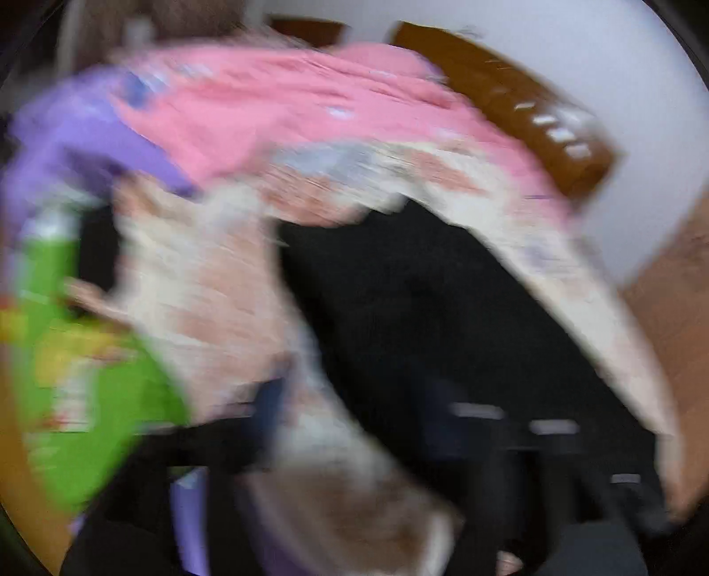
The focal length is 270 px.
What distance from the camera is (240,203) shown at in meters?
0.164

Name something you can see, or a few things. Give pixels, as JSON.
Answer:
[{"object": "dark blurred mass", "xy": [421, 319]}]

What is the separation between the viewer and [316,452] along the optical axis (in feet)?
0.359

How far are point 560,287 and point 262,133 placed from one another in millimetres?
469

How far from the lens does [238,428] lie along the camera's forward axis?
6.9 cm

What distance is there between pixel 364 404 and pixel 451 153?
16.37 inches

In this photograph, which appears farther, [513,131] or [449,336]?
[513,131]

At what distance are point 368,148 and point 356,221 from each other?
0.144 metres

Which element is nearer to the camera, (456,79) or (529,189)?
(529,189)

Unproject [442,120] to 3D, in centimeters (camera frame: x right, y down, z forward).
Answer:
(30.5, -59.3, 77.2)

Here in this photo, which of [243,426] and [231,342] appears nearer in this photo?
[243,426]

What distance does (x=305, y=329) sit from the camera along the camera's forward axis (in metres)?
0.139

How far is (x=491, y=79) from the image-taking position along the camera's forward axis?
1.122m

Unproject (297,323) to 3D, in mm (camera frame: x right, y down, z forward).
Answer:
(-29, 16, 140)

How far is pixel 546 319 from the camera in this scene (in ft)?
0.671

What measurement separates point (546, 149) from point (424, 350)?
65.78 inches

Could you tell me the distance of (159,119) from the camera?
0.260 metres

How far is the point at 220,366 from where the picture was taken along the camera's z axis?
0.389 ft
